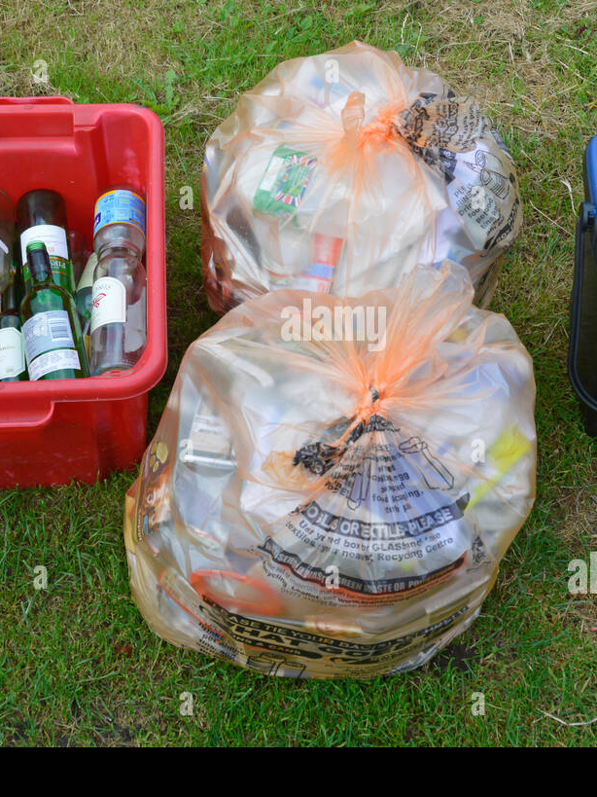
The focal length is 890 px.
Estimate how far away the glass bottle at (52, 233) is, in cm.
227.7
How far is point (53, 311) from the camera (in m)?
1.964
